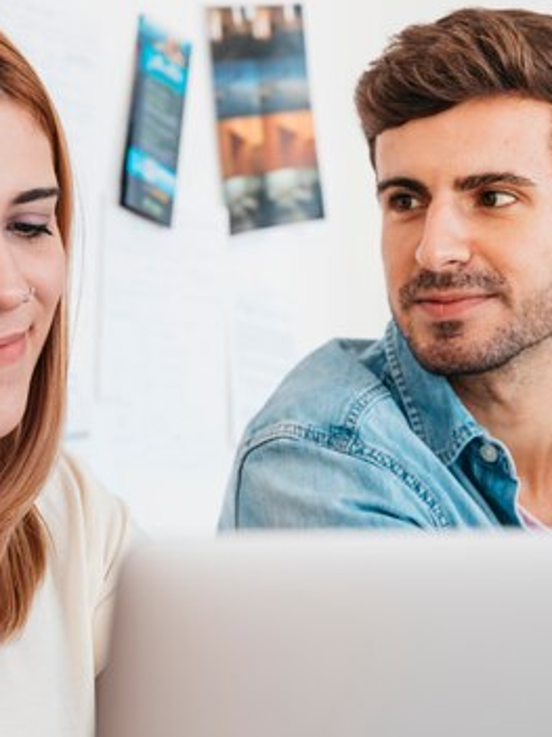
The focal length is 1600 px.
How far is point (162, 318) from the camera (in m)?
2.359
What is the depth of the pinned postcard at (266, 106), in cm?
256.1
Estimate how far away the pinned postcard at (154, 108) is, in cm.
232.2
